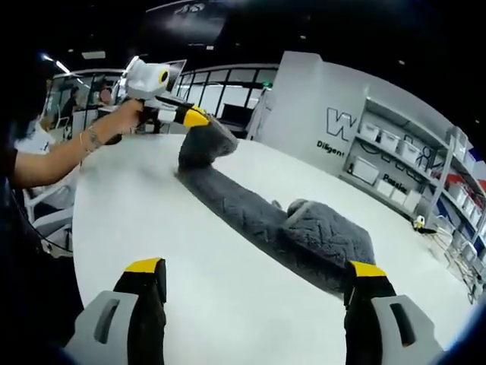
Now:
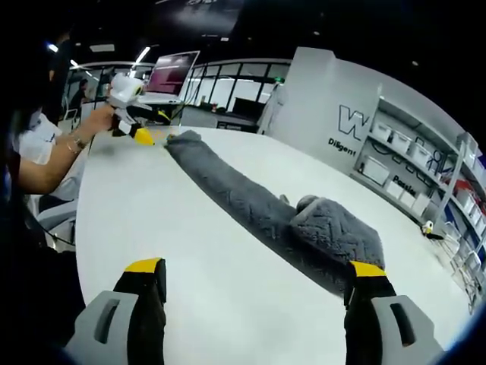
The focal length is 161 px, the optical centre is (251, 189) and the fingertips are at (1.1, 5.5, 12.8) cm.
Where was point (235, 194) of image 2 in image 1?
[228, 201]
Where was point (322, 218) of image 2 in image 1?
[312, 221]
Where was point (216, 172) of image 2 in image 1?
[209, 180]
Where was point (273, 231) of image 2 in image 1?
[266, 234]
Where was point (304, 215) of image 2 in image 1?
[294, 218]
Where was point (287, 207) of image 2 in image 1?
[279, 212]
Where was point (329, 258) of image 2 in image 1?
[320, 258]
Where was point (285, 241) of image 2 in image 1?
[279, 244]
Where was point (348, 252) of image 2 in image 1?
[338, 252]
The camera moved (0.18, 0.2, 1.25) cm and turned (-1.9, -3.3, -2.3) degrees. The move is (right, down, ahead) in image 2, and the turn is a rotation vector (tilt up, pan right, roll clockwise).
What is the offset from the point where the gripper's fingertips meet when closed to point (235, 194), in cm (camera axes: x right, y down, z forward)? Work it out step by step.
Match in image 1: (228, 201)
Lens distortion: small
Without the rotation = (228, 201) rotated by (1.9, 3.3, 2.3) degrees = (237, 195)
Shift in x = 237 - 235 = 2 px, too small to triangulate
Estimated depth ≈ 25.4 cm
Right of the camera ≈ -2.7 cm
Down from the camera ≈ 0.7 cm
Offset = (right, down, depth) - fingertips = (-2.7, 0.7, 25.4) - (1.1, 5.5, 12.8) = (-3.8, -4.8, 12.6) cm
If I closed now, would that point be between the fingertips? no
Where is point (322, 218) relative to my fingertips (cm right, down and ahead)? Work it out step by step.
Match in image 1: (312, 221)
Lens distortion: small
Without the rotation = (312, 221) rotated by (1.9, 3.3, 2.3) degrees = (321, 219)
Shift in x = 321 - 322 = -1 px, too small to triangulate
Estimated depth ≈ 18.7 cm
Right of the camera ≈ 8.9 cm
Down from the camera ≈ 3.7 cm
Offset = (right, down, depth) - fingertips = (8.9, 3.7, 18.7) - (1.1, 5.5, 12.8) = (7.8, -1.8, 5.9) cm
If I closed now, would that point be between the fingertips? no
